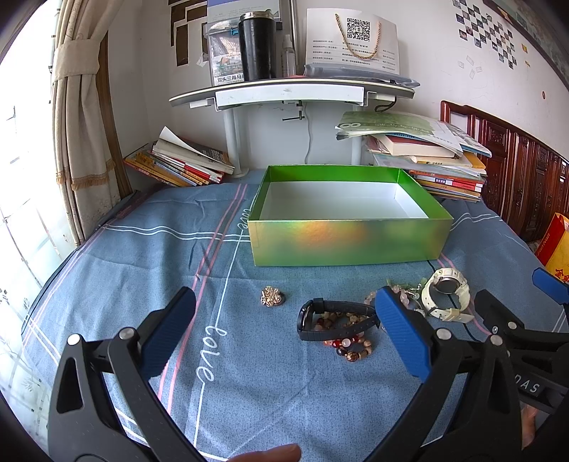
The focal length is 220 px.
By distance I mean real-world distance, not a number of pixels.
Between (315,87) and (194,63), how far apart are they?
45.6 cm

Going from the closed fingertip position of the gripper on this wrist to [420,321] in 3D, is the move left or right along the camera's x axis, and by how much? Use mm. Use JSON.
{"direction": "right", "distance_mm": 57}

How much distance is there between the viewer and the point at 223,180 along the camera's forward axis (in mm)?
566

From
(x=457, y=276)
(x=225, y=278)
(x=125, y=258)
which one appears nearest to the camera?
(x=457, y=276)

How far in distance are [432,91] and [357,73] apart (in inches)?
16.21

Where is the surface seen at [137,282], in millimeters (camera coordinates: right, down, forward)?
(-218, 85, 264)

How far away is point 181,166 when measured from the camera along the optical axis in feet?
1.658

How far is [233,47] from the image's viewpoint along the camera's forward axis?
346 mm

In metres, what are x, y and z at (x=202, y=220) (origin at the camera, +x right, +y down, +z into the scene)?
(-0.157, -0.010, 0.399)

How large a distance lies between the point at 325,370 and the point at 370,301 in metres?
0.096

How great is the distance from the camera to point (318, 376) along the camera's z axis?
16.2cm

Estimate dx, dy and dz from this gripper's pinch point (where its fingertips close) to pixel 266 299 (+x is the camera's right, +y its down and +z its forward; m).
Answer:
(-0.019, 0.047, 0.100)

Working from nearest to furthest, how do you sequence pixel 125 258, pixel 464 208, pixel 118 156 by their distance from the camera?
pixel 125 258
pixel 464 208
pixel 118 156

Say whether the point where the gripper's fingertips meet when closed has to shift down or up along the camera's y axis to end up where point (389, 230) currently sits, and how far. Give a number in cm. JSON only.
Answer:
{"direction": "up", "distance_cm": 2.9}

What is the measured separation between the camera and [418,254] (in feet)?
0.865

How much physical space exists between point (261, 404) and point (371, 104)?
2.102 ft

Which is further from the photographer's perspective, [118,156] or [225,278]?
[118,156]

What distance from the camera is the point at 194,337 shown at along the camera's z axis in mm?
198

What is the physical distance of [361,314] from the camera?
7.75 inches

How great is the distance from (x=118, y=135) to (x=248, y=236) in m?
0.490

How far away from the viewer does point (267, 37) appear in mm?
300

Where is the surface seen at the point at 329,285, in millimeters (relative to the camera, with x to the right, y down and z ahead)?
(55, 74, 256)

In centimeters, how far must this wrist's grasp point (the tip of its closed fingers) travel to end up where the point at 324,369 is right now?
11.2

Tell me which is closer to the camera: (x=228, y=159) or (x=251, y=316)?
(x=251, y=316)

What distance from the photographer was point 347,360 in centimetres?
17.0

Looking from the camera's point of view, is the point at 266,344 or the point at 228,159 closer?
the point at 266,344

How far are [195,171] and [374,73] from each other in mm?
471
